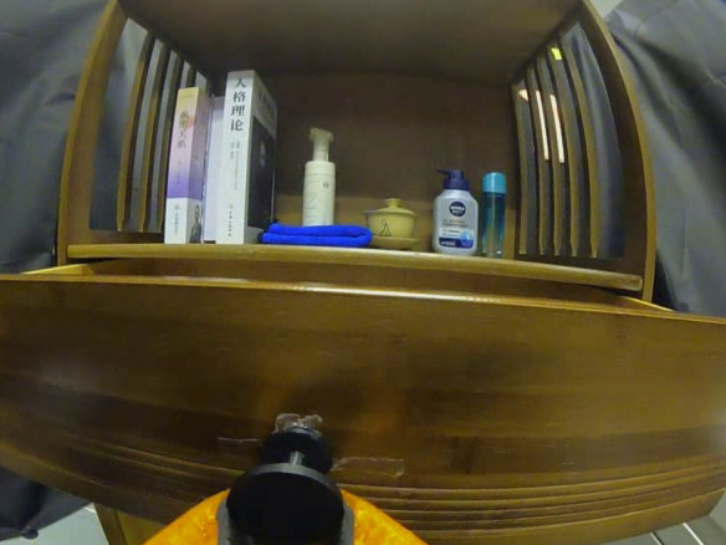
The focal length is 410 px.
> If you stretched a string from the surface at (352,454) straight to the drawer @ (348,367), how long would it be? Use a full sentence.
In the real scene, the surface at (352,454) and the drawer @ (348,367) are separated by 4.2 cm, point to point.
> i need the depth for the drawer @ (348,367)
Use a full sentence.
The drawer @ (348,367) appears at a camera distance of 14.0 cm.
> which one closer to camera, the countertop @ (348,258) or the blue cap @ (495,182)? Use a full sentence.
Looking at the countertop @ (348,258) and the blue cap @ (495,182), what sits nearer the lens is the countertop.
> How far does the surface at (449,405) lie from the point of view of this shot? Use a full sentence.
The photo places the surface at (449,405) at a depth of 14.1 cm.
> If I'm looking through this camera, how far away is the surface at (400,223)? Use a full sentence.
Measured from the camera, the surface at (400,223) is 56.8 cm away.
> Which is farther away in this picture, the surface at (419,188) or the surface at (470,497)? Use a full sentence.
Comparing the surface at (419,188) with the surface at (470,497), the object at greater depth is the surface at (419,188).
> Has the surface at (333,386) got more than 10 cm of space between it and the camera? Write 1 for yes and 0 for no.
1
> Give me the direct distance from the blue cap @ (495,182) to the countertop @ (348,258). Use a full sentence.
The vector from the blue cap @ (495,182) to the countertop @ (348,258) has a length of 34.8 cm.
